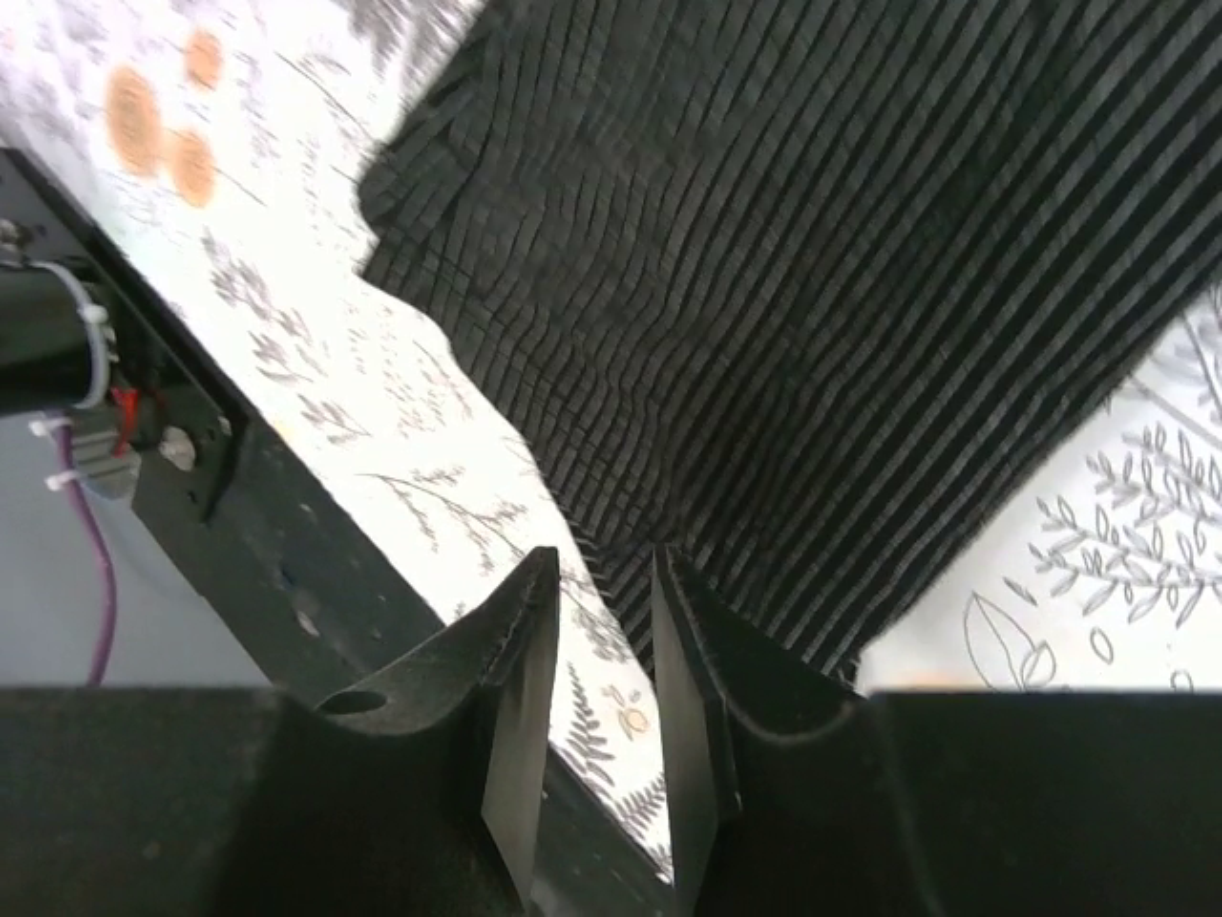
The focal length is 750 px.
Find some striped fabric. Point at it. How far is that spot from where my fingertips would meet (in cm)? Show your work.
Where the fingertips would meet: pixel (604, 563), depth ≈ 14.9 cm
Striped fabric: pixel (791, 268), depth ≈ 16.6 cm
Ahead = object depth - fingertip depth = 16.6 - 14.9 = 1.7 cm
Right of the fingertips ≈ 4.1 cm
Down from the fingertips ≈ -6.3 cm
Distance = √(ahead² + right² + down²) = √(1.7² + 4.1² + (-6.3)²) = 7.7 cm
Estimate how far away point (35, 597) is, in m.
0.49
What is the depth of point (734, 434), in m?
0.18
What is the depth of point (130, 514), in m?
0.38
